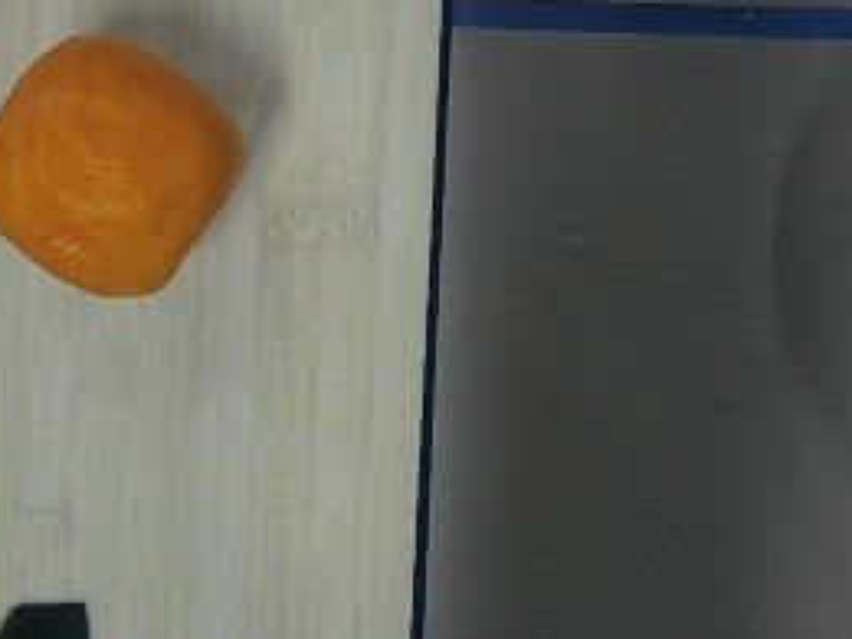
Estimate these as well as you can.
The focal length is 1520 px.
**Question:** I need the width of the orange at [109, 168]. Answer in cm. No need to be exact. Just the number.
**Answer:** 7

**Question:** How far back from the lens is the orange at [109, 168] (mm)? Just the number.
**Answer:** 427

